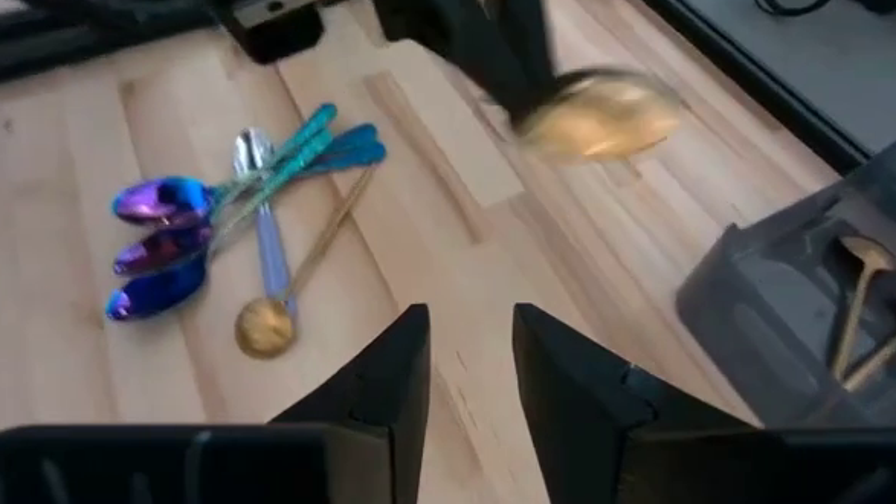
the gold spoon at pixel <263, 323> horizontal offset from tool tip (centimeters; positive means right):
-12.3
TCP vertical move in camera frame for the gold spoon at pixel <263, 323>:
down
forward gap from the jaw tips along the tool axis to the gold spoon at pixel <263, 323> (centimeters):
19.2
